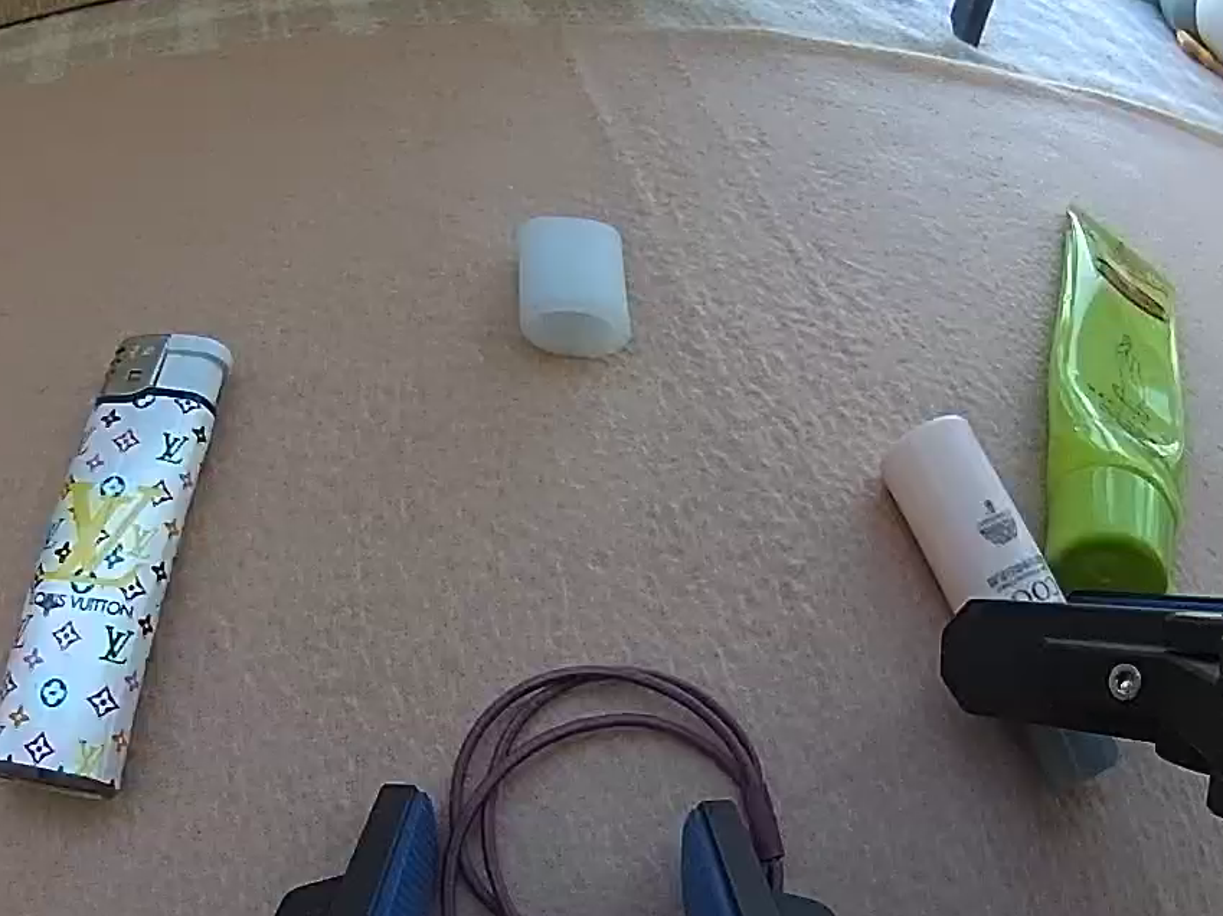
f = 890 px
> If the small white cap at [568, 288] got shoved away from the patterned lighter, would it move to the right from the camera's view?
yes
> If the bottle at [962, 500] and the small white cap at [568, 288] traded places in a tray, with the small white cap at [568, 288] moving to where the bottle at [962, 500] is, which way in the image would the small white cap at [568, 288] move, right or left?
right
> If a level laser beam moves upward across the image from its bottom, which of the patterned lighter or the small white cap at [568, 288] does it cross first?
the patterned lighter
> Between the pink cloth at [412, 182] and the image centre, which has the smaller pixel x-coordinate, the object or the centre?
the object
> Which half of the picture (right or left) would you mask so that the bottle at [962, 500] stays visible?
left
